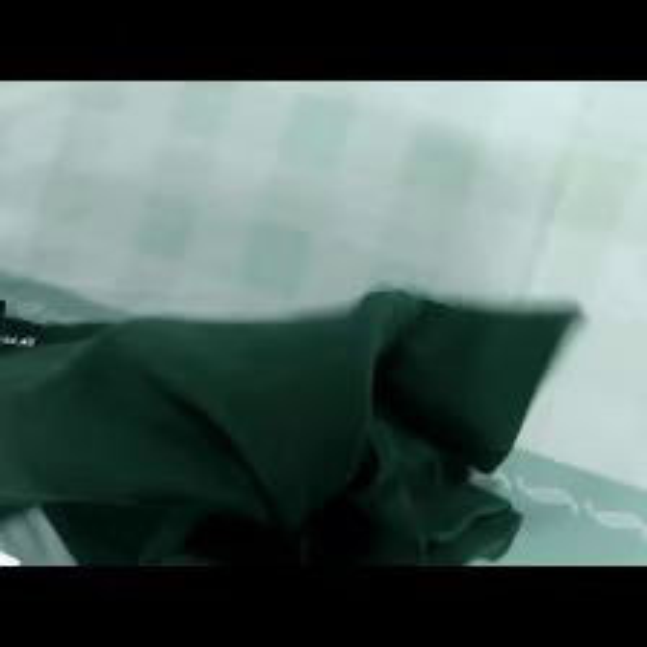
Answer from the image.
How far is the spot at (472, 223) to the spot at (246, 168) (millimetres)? 140 millimetres.
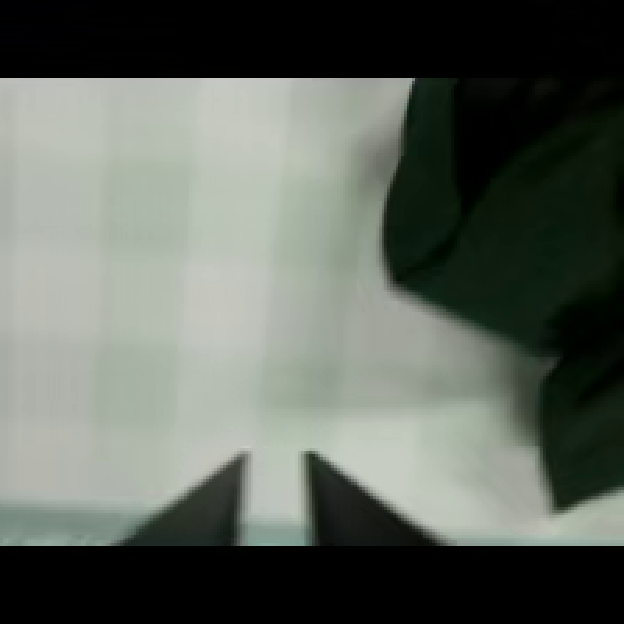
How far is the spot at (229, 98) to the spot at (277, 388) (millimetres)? 139 millimetres.
